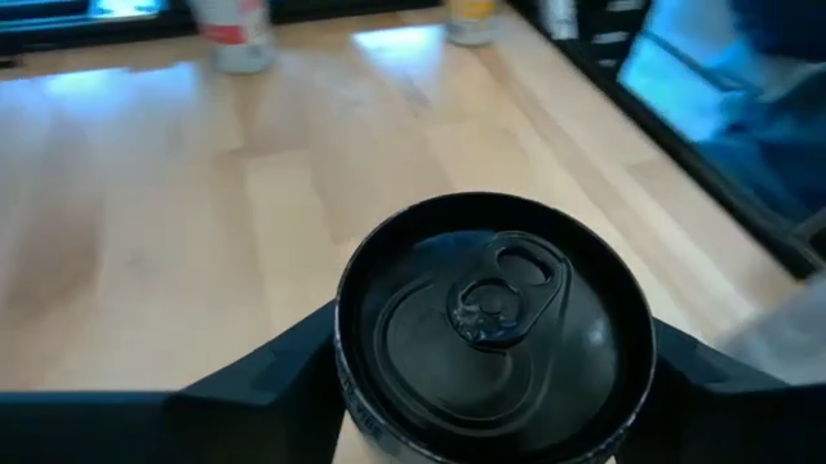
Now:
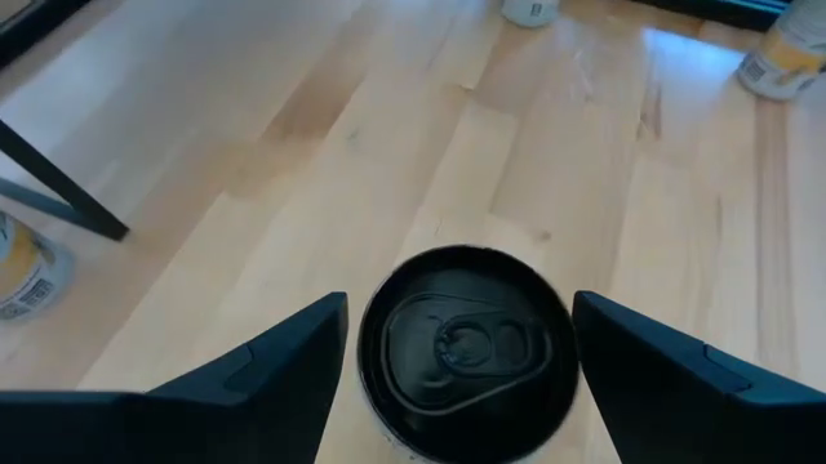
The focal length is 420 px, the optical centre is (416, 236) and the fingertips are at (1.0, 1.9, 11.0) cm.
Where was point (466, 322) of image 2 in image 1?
[469, 284]
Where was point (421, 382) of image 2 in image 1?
[488, 388]
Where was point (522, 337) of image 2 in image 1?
[525, 256]
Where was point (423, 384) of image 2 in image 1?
[493, 390]
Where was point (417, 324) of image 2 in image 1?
[415, 333]
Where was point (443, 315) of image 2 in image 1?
[433, 304]
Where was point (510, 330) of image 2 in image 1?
[510, 259]
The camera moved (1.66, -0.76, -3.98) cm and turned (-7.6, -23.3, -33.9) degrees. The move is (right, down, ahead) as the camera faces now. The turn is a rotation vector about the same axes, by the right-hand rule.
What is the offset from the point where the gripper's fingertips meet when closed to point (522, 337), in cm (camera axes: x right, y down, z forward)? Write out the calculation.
Match in image 1: (525, 256)
Lens distortion: small
With the camera's turn undone = (525, 256) rotated by (7.6, 23.3, 33.9) degrees = (707, 326)
Parallax in x = 707 - 522 = 185 px
Pixels from centre = 707 - 416 = 291 px
Depth = (focal length · move right - pixels from centre · move ahead) / parallax = (420 · 1.66 - 291 · (-3.98)) / 185 = (697.2 - (-1158.18)) / 185 = 1855.38 / 185 = 10.0 cm
Right of the camera = (x - centre x) · depth / focal length = (522 - 416) · 10.0 / 420 = 2.5 cm
Down from the camera = (y - centre y) · depth / focal length = (337 - 236) · 10.0 / 420 = 2.4 cm
From the fingertips = (right, down, depth) - fingertips = (2.5, 2.4, 10.0) - (1.0, 1.9, 11.0) = (1.5, 0.5, -1.0) cm
Between the fingers? yes
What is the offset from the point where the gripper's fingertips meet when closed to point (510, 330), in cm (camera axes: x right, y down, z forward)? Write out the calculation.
Match in image 1: (510, 259)
Lens distortion: small
With the camera's turn undone = (510, 259) rotated by (7.6, 23.3, 33.9) degrees = (687, 318)
Parallax in x = 687 - 510 = 177 px
Pixels from centre = 687 - 416 = 271 px
Depth = (focal length · move right - pixels from centre · move ahead) / parallax = (420 · 1.66 - 271 · (-3.98)) / 177 = (697.2 - (-1078.58)) / 177 = 1775.78 / 177 = 10.0 cm
Right of the camera = (x - centre x) · depth / focal length = (510 - 416) · 10.0 / 420 = 2.2 cm
Down from the camera = (y - centre y) · depth / focal length = (330 - 236) · 10.0 / 420 = 2.2 cm
From the fingertips = (right, down, depth) - fingertips = (2.2, 2.2, 10.0) - (1.0, 1.9, 11.0) = (1.2, 0.3, -1.0) cm
Between the fingers? yes
